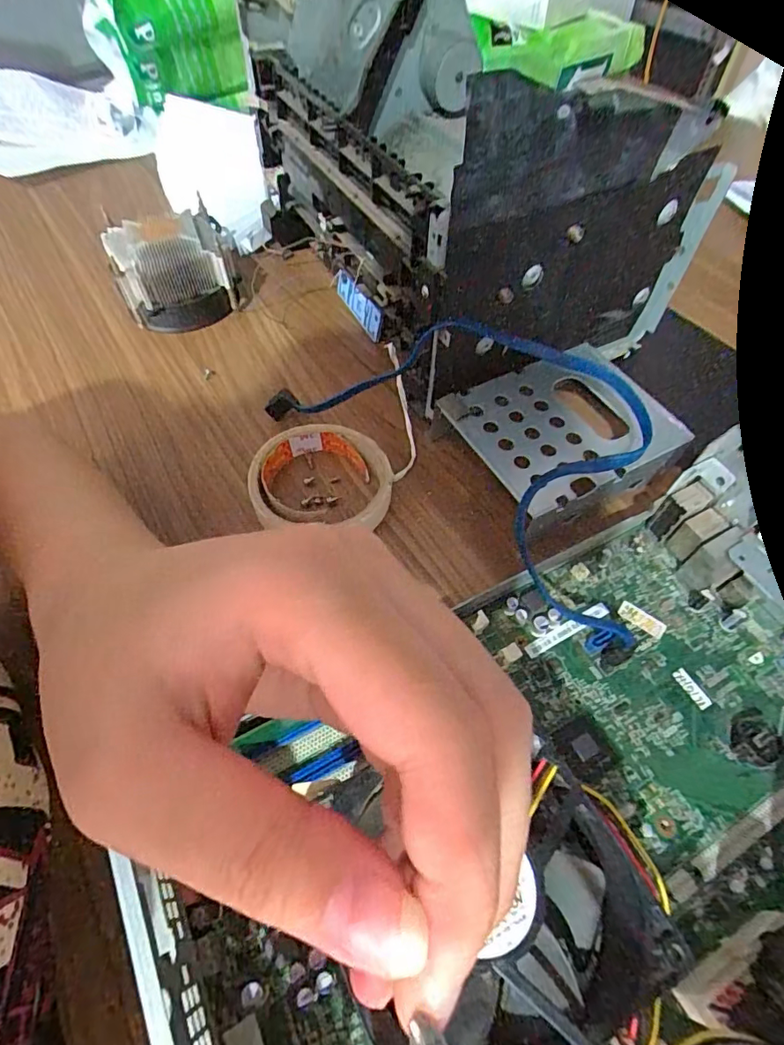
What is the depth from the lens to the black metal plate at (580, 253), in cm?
32.3
